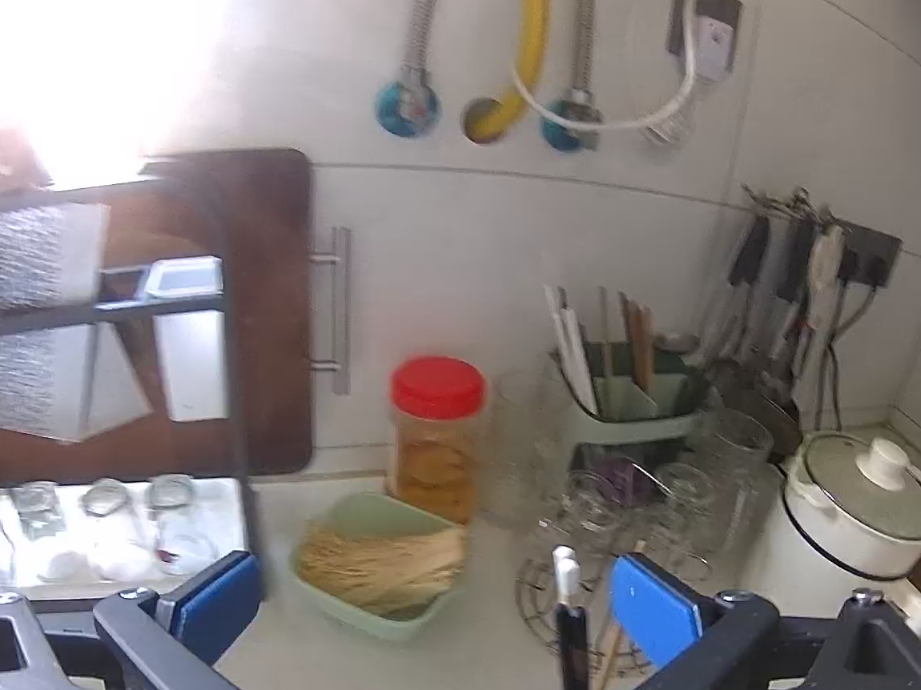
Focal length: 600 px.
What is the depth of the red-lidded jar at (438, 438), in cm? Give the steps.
Actual size ≈ 8.2 cm
Endpoints: (393, 435), (476, 441)
Apparent size = √((476 − 393)² + (441 − 435)²) = 83 px
Distance = focal length × actual size ÷ apparent size = 600 × 8.2 ÷ 83 = 59.3 cm
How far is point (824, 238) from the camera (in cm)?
51.9
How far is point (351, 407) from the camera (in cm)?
64.9
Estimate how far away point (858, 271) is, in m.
0.723
